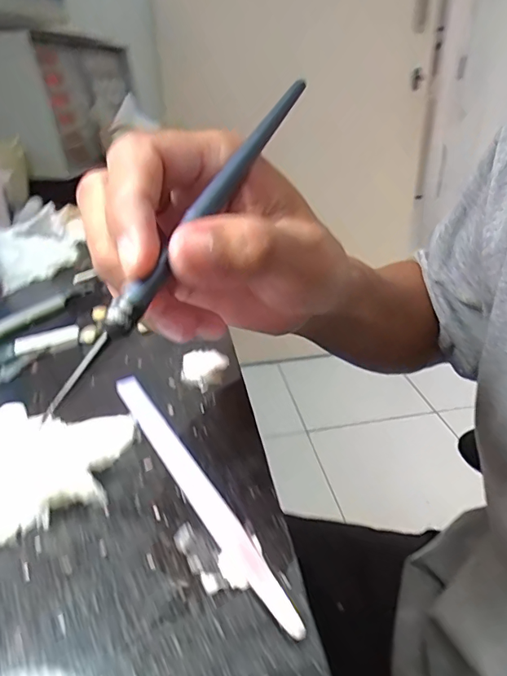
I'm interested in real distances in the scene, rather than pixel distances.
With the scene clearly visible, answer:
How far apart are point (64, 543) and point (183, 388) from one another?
0.089m

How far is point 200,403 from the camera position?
0.216 meters

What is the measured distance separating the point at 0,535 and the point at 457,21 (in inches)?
62.79

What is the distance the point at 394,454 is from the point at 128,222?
4.521 ft

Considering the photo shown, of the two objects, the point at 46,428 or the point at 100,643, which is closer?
the point at 100,643

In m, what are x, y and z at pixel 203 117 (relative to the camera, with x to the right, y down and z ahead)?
(-0.131, -0.577, 1.218)

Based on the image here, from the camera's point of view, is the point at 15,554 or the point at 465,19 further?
the point at 465,19

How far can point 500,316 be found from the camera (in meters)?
0.268

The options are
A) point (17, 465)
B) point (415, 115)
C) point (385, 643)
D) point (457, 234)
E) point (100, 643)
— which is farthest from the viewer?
point (415, 115)

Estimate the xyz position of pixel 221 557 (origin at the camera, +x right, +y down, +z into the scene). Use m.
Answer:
(-0.010, 0.068, 0.144)

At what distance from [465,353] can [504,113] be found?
1402 mm

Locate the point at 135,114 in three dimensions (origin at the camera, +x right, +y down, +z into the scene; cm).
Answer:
(-22.8, -43.3, 90.0)

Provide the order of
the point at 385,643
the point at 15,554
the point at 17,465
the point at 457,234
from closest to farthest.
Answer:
the point at 15,554, the point at 17,465, the point at 457,234, the point at 385,643

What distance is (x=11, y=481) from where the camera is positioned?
0.544 ft

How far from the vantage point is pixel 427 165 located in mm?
1433

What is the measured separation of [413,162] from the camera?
4.610 ft

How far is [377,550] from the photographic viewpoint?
479 mm

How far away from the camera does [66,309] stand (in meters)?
0.308

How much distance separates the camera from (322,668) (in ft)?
0.383

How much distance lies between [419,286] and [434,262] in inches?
1.49

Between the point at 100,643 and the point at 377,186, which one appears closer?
the point at 100,643

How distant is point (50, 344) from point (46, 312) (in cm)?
4.9

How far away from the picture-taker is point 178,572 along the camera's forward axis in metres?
0.141
